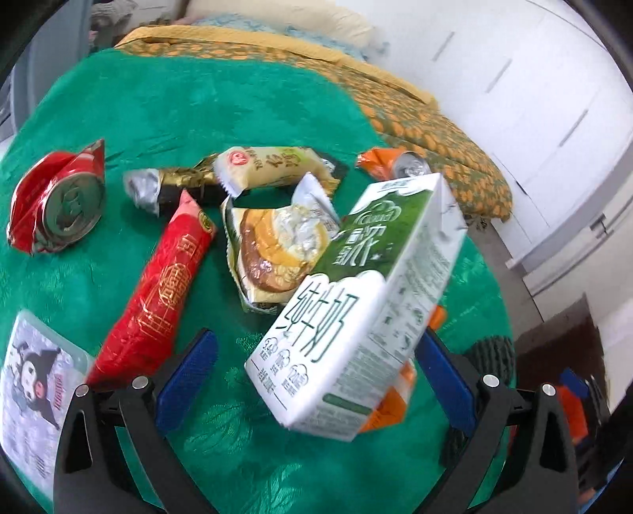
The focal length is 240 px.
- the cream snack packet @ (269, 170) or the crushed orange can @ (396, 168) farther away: the crushed orange can
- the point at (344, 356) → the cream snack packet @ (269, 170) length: 12.6 centimetres
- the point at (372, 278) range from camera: 8.2 centimetres
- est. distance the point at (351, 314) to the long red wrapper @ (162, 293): 8.4 centimetres
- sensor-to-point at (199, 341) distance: 9.2 centimetres
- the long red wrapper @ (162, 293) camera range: 9.5 centimetres
